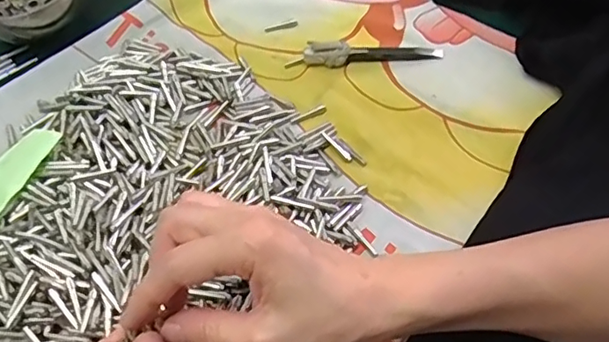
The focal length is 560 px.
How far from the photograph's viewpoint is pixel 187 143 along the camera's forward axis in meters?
0.41

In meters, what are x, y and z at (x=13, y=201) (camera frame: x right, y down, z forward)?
(-0.190, 0.020, 0.370)

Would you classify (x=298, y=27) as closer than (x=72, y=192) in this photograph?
No

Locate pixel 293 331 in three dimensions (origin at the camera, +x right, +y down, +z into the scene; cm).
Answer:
(-0.5, 6.9, 23.7)

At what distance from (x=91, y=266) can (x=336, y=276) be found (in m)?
0.17

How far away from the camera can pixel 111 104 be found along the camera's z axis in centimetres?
43.2

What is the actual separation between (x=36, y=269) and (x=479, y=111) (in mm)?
308

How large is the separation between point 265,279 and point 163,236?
0.182 ft

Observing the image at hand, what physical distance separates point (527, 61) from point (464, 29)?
65 mm

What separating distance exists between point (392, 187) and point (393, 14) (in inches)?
7.14

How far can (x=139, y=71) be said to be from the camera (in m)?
0.45

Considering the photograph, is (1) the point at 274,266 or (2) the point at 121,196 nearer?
(1) the point at 274,266

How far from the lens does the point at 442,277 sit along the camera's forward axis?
0.840ft

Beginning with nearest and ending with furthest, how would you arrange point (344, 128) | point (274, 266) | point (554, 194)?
point (274, 266) → point (554, 194) → point (344, 128)

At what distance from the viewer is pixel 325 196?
36.4cm

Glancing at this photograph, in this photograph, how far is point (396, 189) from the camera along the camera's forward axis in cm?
36.9

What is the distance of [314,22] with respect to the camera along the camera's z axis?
479mm

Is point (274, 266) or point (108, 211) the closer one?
point (274, 266)

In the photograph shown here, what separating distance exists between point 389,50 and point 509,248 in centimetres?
22.2

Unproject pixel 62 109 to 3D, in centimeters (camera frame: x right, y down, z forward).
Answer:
(-18.2, -4.6, 42.7)

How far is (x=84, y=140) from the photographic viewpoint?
0.41m

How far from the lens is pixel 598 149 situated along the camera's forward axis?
359 millimetres

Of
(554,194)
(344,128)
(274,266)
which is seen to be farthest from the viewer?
(344,128)
